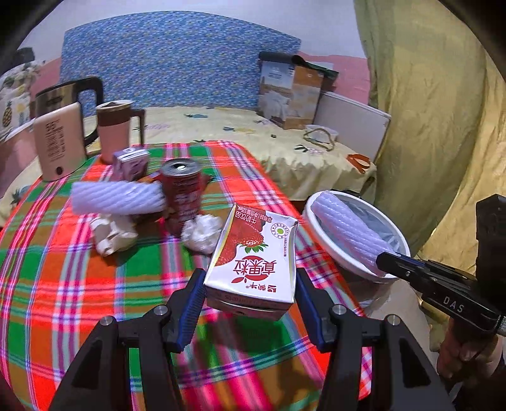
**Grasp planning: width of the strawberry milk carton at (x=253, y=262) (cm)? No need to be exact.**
5

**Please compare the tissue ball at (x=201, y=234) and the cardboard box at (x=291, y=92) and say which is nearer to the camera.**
tissue ball

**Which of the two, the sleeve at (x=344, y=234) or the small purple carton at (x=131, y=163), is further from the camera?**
small purple carton

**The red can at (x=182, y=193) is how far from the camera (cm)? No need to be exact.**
20

